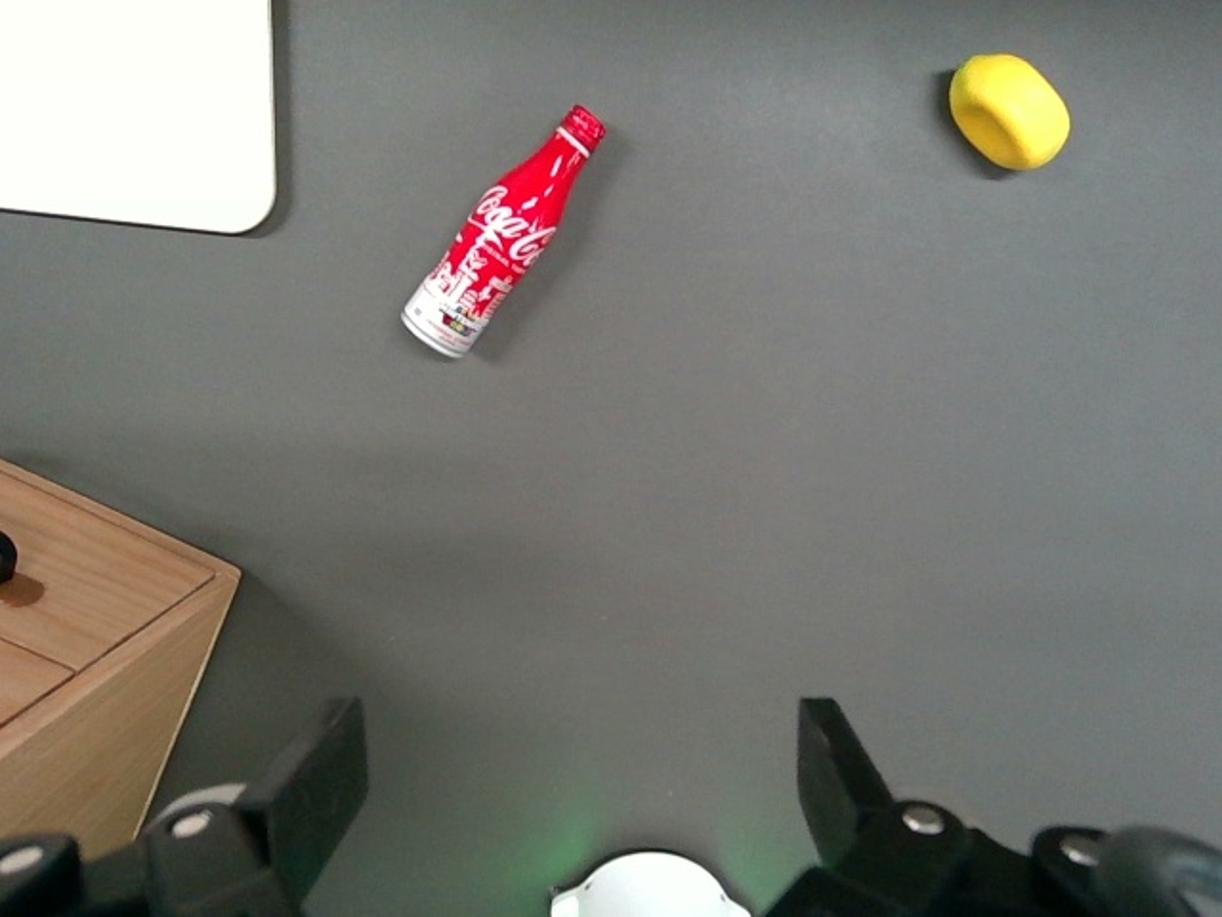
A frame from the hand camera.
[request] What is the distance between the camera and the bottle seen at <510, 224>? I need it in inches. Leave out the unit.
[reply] 19
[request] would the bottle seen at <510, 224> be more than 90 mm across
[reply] nope
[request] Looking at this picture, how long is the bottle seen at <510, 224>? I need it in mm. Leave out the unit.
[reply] 184
